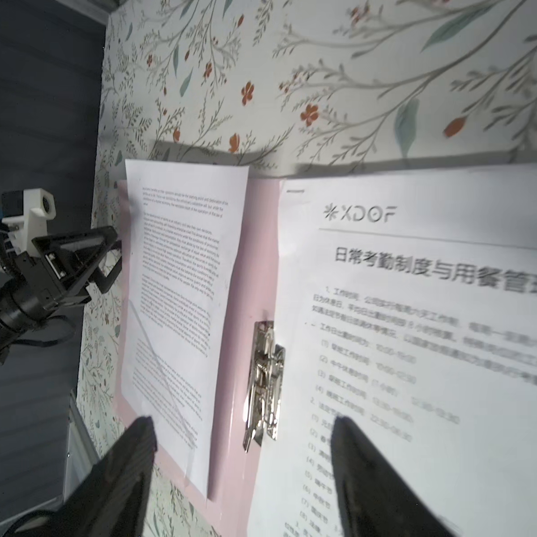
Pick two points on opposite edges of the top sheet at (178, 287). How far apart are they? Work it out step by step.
Actual size ≈ 30.2 cm
Opposite edges: (168, 453), (186, 164)
Size in pixels = √((186 - 168)² + (453 - 164)²) = 290 px
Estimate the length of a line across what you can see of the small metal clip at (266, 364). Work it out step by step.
Actual size ≈ 9.3 cm
Opposite edges: (259, 444), (270, 320)
Size in pixels = √((270 - 259)² + (444 - 320)²) = 124 px
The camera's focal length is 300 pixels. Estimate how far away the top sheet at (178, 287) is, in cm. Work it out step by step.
Depth = focal length · actual size / size in pixels = 300 · 30.2 / 290 = 31.2 cm
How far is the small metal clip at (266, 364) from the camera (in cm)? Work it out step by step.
Depth = focal length · actual size / size in pixels = 300 · 9.3 / 124 = 22.5 cm
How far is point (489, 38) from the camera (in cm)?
14.0
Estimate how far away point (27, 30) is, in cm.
48.0
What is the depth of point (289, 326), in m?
0.217
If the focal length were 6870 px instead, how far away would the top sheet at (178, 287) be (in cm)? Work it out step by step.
Depth = focal length · actual size / size in pixels = 6870 · 30.2 / 290 = 715.4 cm
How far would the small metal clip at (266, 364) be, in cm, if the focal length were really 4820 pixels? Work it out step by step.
Depth = focal length · actual size / size in pixels = 4820 · 9.3 / 124 = 361.5 cm
